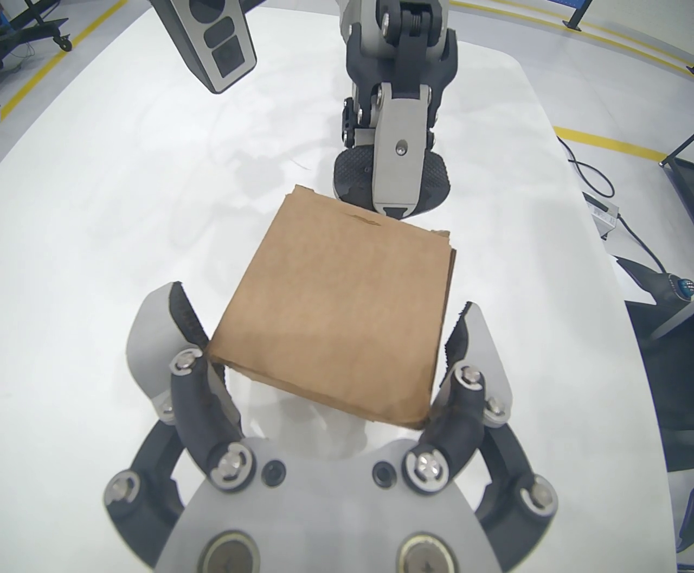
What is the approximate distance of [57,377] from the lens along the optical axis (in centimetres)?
14.9

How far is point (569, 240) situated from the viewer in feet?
0.77

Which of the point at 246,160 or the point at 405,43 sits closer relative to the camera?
the point at 405,43

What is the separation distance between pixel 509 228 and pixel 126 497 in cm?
29.5

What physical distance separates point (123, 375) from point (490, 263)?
277 millimetres

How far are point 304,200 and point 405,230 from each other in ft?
0.16

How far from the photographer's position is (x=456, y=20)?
181.3 centimetres

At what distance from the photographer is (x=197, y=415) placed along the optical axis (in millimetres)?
67

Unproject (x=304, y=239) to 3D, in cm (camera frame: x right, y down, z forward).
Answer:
(-1.1, -2.2, 11.0)

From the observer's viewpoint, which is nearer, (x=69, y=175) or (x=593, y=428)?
(x=593, y=428)

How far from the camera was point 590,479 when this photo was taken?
0.15 m

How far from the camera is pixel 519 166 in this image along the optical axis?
0.888ft

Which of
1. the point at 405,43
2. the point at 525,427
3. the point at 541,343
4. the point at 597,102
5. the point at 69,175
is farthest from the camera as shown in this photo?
the point at 597,102

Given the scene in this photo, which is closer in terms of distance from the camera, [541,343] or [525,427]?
[525,427]

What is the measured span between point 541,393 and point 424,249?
14.8cm

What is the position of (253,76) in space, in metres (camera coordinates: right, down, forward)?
(-0.092, -0.252, 0.292)

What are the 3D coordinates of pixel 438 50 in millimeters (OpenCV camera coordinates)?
(43, -97, 98)

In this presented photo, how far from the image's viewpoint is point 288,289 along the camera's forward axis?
0.325 feet

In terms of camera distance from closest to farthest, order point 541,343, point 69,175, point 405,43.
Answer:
point 405,43
point 541,343
point 69,175

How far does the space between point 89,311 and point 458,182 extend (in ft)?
1.06

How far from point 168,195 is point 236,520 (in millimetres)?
238

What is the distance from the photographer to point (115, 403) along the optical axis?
0.15 m

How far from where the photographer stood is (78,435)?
13.7 cm
